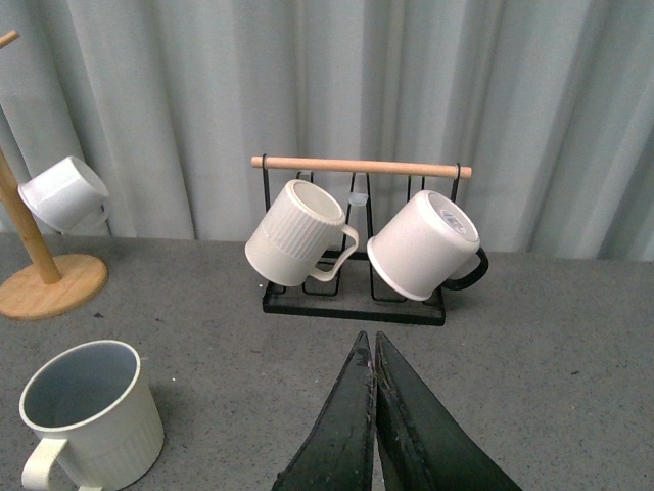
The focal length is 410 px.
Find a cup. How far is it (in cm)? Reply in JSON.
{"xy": [302, 222], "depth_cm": 41.8}
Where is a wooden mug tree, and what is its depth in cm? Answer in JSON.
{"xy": [55, 285], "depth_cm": 53.8}
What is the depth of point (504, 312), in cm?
51.3
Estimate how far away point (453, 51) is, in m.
0.491
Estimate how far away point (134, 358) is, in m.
0.324
